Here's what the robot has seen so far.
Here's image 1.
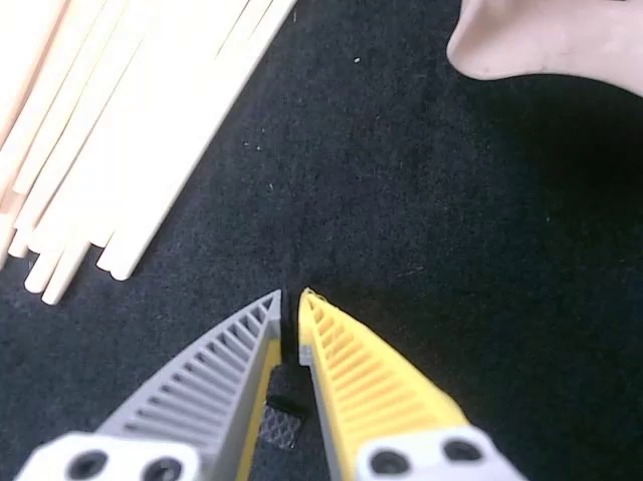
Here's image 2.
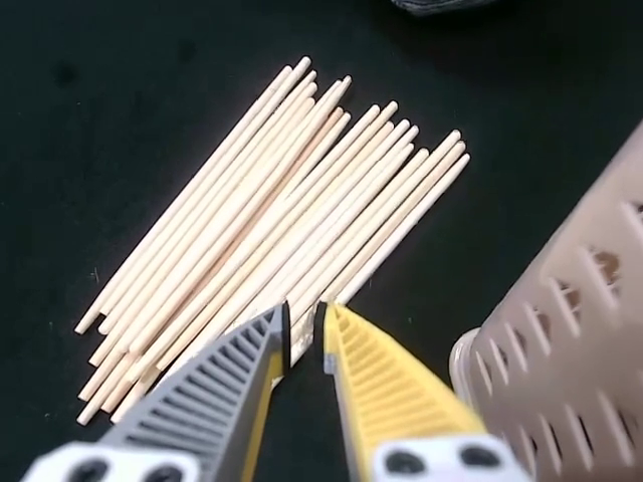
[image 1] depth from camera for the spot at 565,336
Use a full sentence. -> The distance from the camera to the spot at 565,336 is 137 mm.
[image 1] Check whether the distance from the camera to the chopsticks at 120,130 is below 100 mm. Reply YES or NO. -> NO
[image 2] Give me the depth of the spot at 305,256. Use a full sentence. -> From where the picture was taken, the spot at 305,256 is about 221 mm away.
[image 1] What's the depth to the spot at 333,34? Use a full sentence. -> Relative to the camera, the spot at 333,34 sits at a depth of 144 mm.
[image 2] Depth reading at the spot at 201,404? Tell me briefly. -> The scene depth at the spot at 201,404 is 94 mm.
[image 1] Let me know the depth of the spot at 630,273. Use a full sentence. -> The camera sees the spot at 630,273 at a depth of 138 mm.
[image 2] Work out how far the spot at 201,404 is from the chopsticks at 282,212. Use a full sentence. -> From the spot at 201,404 to the chopsticks at 282,212 it is 148 mm.
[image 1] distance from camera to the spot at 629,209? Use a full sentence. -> The picture puts the spot at 629,209 at a depth of 139 mm.
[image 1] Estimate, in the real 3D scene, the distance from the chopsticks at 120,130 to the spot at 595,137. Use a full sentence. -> The chopsticks at 120,130 and the spot at 595,137 are 147 mm apart.
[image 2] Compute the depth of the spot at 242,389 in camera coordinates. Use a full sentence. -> The z-distance from the camera to the spot at 242,389 is 98 mm.
